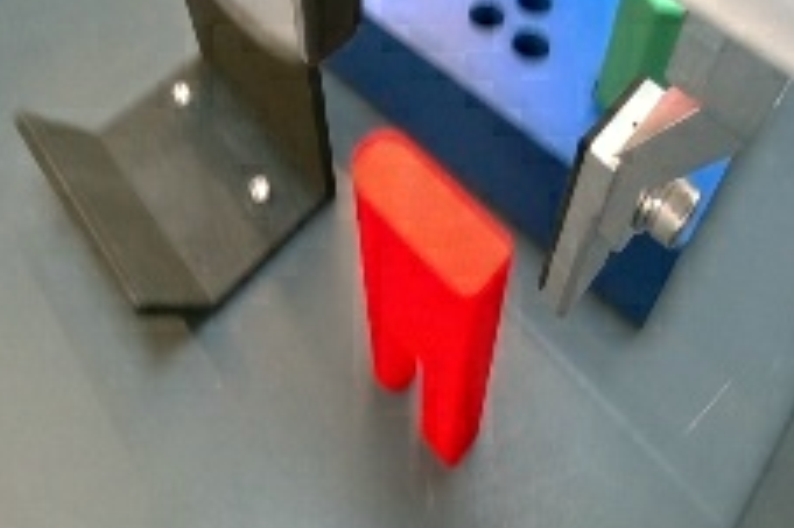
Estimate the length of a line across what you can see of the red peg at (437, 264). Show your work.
Actual size: about 10.1 cm
Endpoints: (427, 158), (456, 460)
Size in pixels = sqrt((456 - 427)^2 + (460 - 158)^2) = 303 px
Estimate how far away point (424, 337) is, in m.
0.177
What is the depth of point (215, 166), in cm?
29.2
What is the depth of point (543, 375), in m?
0.243
